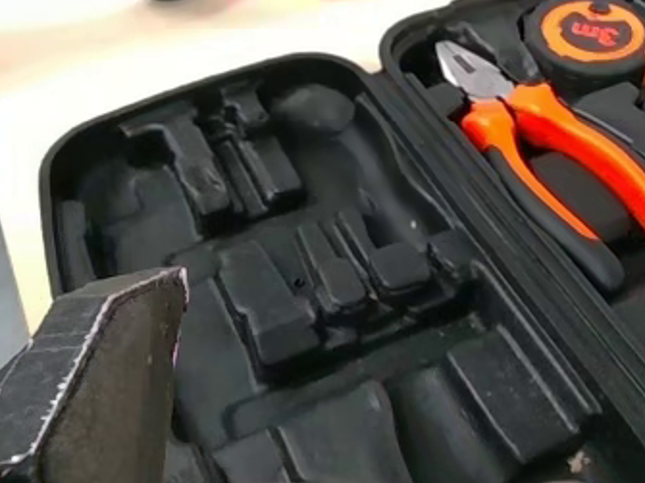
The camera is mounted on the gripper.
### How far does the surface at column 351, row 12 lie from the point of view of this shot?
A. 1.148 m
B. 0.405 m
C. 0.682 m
B

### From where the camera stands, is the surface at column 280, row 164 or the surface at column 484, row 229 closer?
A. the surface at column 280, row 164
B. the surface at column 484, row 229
B

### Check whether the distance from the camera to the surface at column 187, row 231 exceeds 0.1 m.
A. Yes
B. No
A

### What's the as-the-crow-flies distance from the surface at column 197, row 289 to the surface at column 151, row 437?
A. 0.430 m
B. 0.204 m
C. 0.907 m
B

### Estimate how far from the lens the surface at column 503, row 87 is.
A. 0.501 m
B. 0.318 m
B

